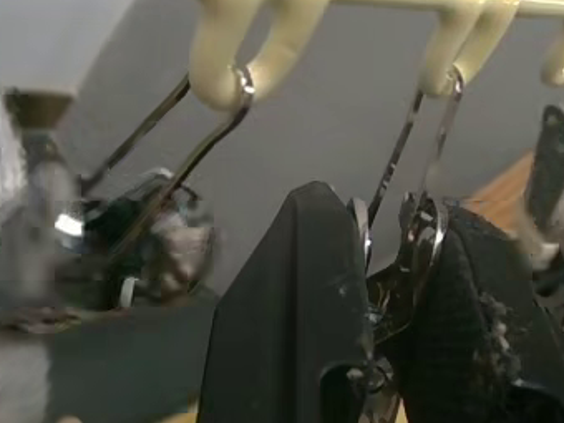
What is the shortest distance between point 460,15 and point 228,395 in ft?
0.257

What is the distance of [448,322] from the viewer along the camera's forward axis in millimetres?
76

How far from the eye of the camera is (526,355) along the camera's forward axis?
0.066 meters

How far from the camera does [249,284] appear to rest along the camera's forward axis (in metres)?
0.077

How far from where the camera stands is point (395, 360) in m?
0.086

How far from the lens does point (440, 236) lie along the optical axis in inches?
3.24

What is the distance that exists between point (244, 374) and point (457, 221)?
0.115 ft

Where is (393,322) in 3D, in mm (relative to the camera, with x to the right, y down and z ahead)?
(15, 14, 86)

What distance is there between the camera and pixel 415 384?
0.270ft

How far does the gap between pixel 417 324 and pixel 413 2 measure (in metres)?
0.054

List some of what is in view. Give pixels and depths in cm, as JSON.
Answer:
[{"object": "metal clip", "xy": [392, 274], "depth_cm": 8.8}]

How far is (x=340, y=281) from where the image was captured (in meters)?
0.073

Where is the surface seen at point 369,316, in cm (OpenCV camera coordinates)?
(0.9, 1.1, 7.0)

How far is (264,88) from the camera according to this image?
104 millimetres

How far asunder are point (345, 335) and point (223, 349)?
14 millimetres
